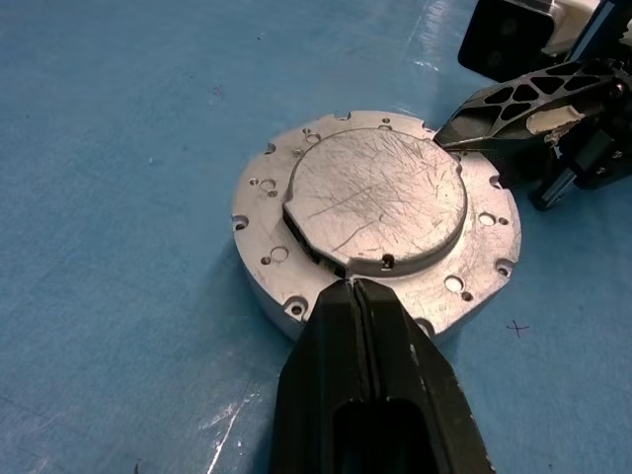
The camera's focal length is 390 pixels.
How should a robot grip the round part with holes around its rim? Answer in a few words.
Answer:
Firmly, by its outer edge
what depth is point (204,320) at
Use millimetres. Write numbers in words.
Answer:
One hundred thirty-two millimetres.
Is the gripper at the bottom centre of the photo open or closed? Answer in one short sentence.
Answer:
The gripper looks closed, with its two black fingers together.
Which sits closer to the camera, point (527,142) or the spot at (374,197), in this frame?
Answer:
The spot at (374,197).
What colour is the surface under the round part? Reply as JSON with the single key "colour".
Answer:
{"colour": "blue"}
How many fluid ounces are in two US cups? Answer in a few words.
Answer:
16 US fluid ounces
quick q: point (82,206) under 87 millimetres from the cam? Write 1 for yes and 0 for no.
Answer:
0
